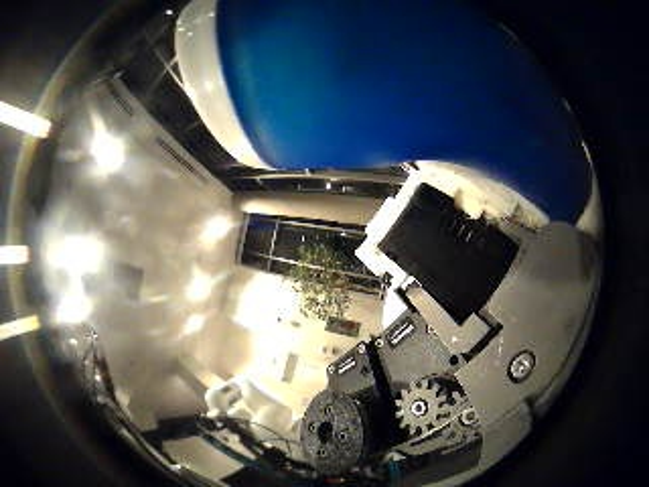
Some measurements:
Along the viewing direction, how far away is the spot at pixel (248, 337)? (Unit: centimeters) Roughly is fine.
Roughly 318 cm.
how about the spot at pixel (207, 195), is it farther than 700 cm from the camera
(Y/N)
N
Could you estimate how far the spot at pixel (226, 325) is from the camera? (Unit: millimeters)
It's 3355 mm away.
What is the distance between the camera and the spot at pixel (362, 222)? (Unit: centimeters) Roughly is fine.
I'd say 270 cm.
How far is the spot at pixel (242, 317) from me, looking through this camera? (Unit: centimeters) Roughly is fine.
The depth is 334 cm.
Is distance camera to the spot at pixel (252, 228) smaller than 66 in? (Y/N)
N
